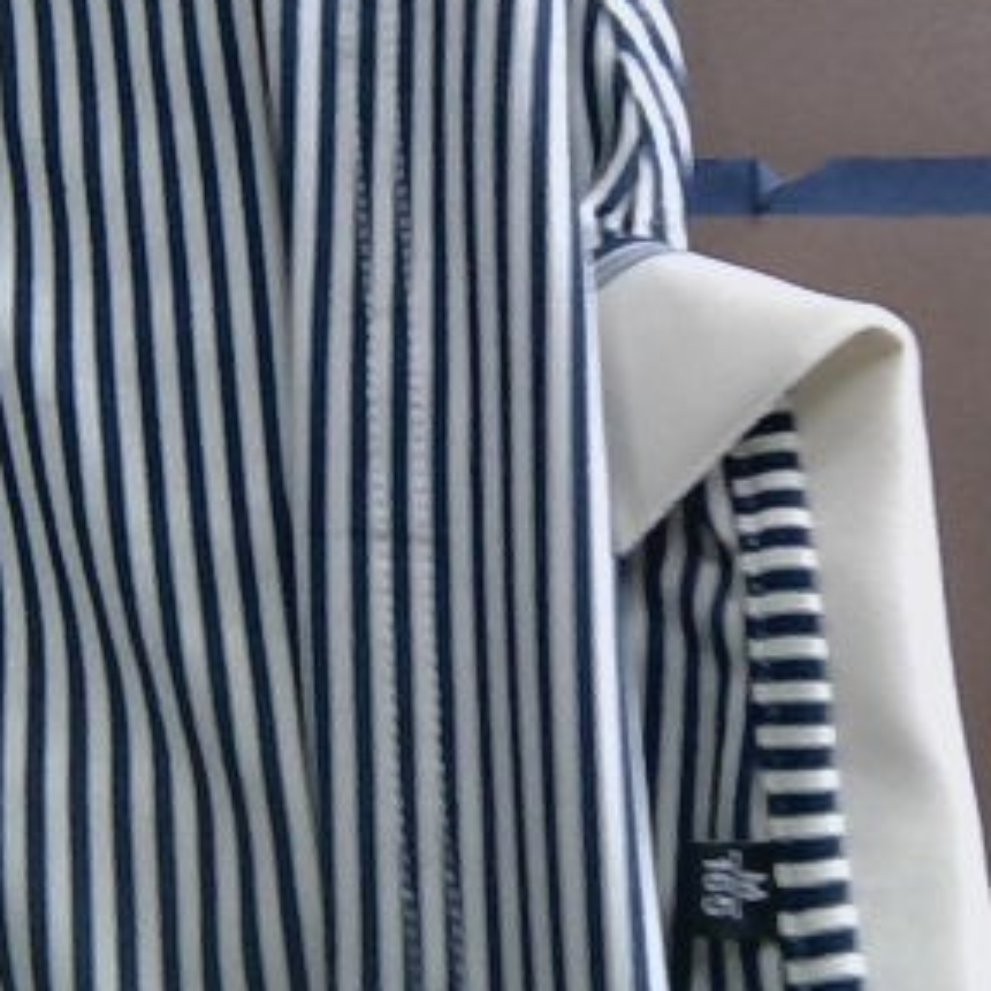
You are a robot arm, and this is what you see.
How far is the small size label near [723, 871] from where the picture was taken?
23.5 cm
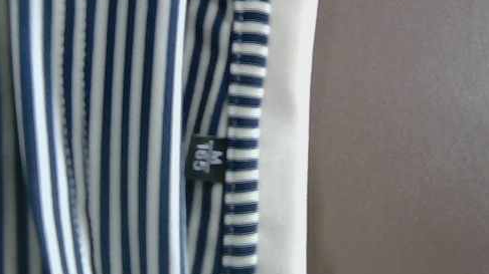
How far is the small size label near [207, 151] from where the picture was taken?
14.7 cm
